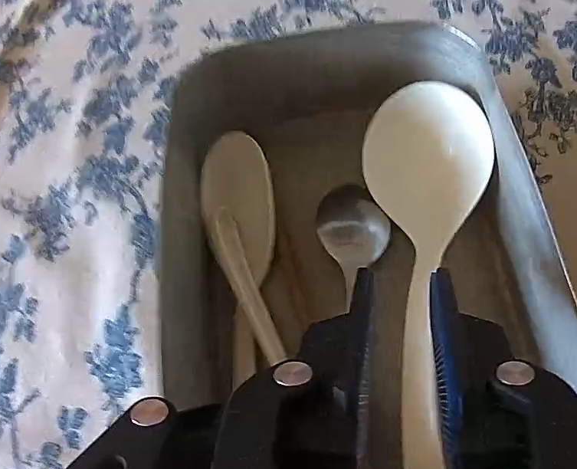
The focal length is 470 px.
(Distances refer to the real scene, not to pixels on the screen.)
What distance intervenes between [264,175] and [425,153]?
0.215 ft

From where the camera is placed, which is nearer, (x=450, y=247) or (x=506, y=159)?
(x=506, y=159)

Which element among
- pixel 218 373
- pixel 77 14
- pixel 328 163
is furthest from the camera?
pixel 77 14

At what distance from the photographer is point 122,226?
217 millimetres

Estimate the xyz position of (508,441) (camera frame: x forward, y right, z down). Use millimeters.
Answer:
(67, 34, 36)

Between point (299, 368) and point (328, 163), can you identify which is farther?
point (328, 163)

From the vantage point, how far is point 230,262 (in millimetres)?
183

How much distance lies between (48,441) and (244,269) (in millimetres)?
124

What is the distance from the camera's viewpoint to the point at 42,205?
232 mm

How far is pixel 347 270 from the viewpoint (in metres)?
0.176

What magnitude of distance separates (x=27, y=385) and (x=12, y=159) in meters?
0.134

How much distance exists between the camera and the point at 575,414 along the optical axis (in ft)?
0.205

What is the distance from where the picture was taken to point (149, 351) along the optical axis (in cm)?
18.8

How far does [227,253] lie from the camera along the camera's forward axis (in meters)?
0.184

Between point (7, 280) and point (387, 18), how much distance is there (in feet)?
0.843

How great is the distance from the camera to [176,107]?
17.1cm

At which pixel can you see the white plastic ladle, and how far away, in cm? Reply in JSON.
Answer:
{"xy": [429, 166], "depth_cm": 18.0}

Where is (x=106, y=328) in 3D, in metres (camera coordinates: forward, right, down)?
(0.196, -0.082, 0.043)
